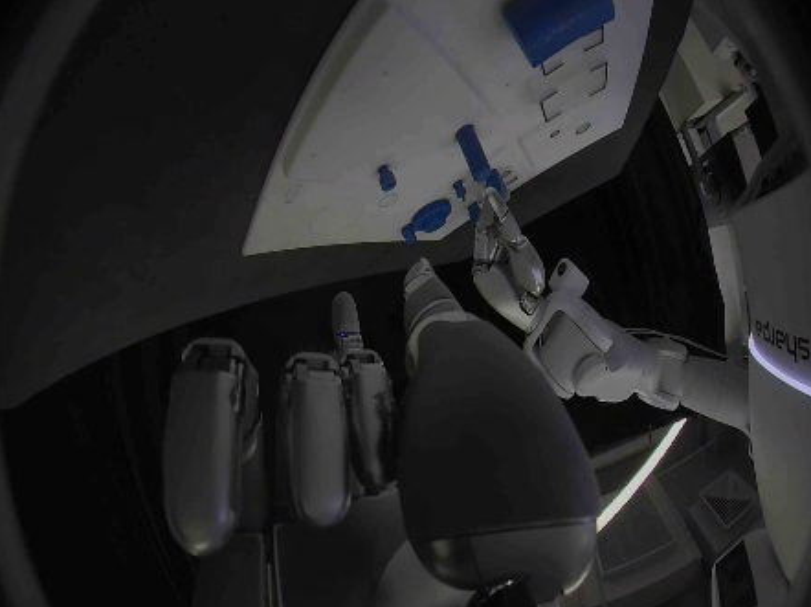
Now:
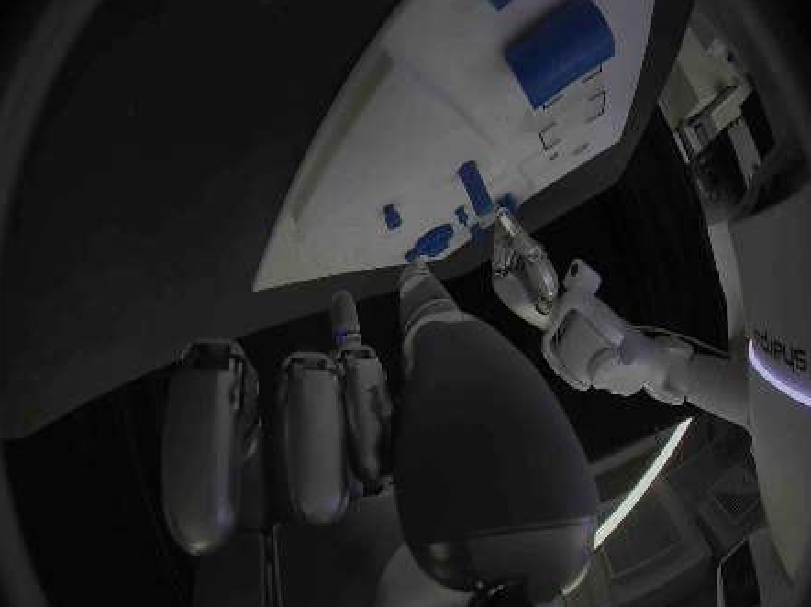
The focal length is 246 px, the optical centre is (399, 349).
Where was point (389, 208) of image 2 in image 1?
[384, 168]
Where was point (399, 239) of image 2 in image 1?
[394, 210]
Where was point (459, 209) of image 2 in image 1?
[457, 183]
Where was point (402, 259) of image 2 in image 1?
[398, 234]
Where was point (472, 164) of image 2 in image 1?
[470, 128]
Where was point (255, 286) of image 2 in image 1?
[246, 250]
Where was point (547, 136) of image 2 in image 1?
[548, 106]
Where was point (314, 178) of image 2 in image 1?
[306, 128]
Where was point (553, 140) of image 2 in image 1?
[554, 111]
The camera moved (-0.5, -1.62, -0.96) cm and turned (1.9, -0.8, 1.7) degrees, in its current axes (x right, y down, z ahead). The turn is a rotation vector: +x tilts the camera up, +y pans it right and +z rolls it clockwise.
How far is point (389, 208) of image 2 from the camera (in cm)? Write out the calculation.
In image 1: (384, 168)
Lens distortion: too large to triangulate
Estimated depth ≈ 19.1 cm
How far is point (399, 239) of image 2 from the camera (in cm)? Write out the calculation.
In image 1: (394, 210)
Lens distortion: too large to triangulate
Estimated depth ≈ 30.3 cm
